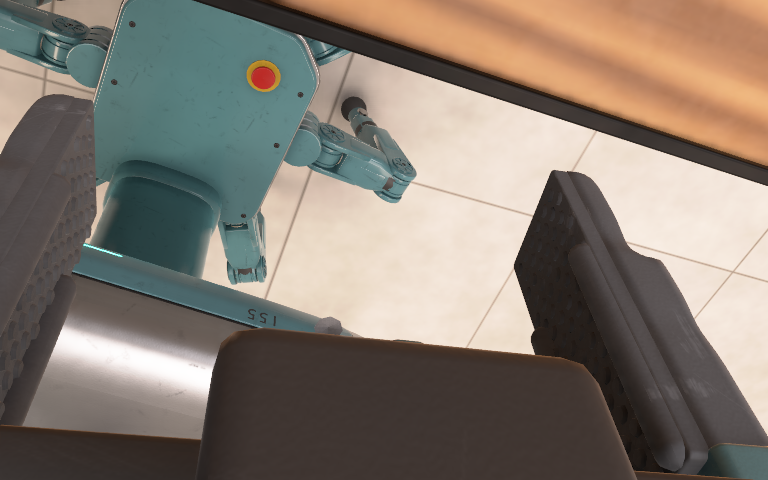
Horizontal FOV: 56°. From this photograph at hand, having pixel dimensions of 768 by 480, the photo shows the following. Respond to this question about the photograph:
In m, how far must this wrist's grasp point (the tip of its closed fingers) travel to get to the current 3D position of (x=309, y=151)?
0.969

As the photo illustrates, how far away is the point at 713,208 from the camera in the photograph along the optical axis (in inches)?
61.07

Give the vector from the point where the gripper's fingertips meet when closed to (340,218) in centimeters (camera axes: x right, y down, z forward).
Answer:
(-7.7, -3.4, 133.9)

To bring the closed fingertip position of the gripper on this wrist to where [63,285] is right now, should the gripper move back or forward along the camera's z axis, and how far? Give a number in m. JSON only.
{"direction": "back", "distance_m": 0.027}

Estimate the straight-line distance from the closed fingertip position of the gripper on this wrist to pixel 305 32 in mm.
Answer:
213

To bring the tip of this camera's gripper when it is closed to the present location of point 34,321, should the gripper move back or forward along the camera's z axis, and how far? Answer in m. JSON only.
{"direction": "back", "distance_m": 0.038}

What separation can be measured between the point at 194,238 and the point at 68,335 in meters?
0.616

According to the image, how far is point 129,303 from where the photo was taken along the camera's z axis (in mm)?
430

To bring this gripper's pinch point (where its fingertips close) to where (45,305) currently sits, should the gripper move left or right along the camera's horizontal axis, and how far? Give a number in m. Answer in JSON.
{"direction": "left", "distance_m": 0.044}

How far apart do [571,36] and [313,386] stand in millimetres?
348

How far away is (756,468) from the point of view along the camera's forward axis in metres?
0.096

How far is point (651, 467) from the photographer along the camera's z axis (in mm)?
106

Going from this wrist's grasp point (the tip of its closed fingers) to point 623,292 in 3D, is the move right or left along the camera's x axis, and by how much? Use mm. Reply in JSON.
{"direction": "right", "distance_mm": 54}

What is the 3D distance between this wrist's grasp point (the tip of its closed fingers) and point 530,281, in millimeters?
49

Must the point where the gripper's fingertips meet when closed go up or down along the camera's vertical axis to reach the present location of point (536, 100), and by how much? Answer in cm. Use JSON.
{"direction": "up", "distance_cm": 6.3}

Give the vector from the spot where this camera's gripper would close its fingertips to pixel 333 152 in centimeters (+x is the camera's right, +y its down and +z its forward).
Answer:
(-6.6, -12.6, 96.9)

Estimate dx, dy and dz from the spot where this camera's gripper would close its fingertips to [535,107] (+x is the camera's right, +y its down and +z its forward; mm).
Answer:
(93, -59, 225)

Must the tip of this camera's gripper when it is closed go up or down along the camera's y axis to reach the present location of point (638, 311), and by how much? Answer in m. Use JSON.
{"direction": "down", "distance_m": 0.023}

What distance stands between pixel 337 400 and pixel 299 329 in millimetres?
436

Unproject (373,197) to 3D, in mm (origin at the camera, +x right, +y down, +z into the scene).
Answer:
(-21, -87, 1471)
